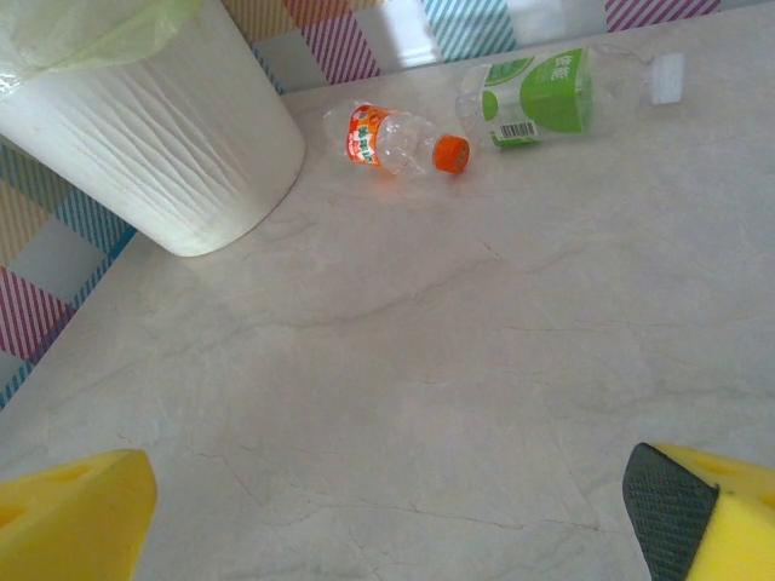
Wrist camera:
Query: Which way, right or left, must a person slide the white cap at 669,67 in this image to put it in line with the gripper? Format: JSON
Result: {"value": "left"}
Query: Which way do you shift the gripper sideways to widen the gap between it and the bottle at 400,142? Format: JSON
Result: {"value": "left"}
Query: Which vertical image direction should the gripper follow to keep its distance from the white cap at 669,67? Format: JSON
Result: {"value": "down"}
